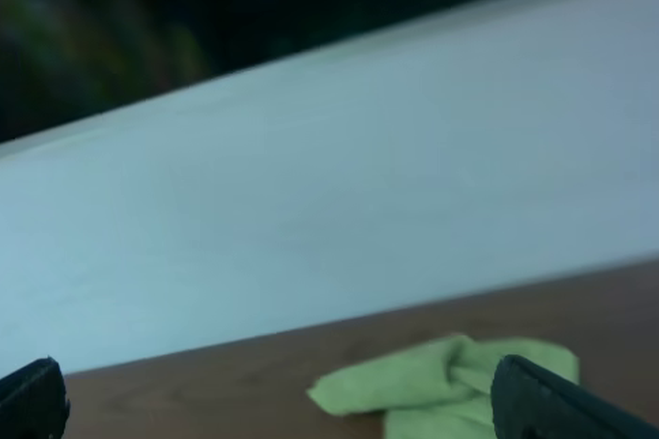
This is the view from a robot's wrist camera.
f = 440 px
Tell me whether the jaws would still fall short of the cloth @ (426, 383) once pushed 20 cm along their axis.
Yes.

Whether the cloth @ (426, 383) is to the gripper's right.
Yes.

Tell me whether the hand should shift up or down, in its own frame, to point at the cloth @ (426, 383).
Down.

